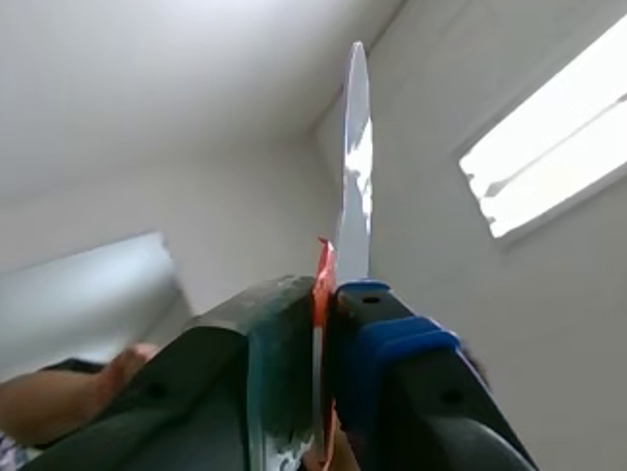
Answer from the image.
Could you work out the distance between the point at column 392, row 174 and the point at column 147, row 170? I need it in metres.
=> approx 0.80 m
Give me the range from the camera to the point at column 78, row 153. I need it in metres.
=> It's about 2.24 m away.
the depth at the point at column 249, row 120? I need it in metres.
=> The camera is 2.45 m from the point at column 249, row 120.
Measure how far the point at column 78, row 153 and the point at column 394, row 157 are from each other. I need it in metres.
=> Approximately 0.91 m.
In terms of distance to the camera, which is greater: the point at column 394, row 157 or the point at column 537, row 342?
=> Farther: the point at column 394, row 157
Are the camera and the point at column 147, row 170 separated by more than 2 m? Write 1 for yes and 0 for no.
=> 1
From this vantage point, how far off is the point at column 425, row 174? I need it in metres.
=> It's 2.20 m away.
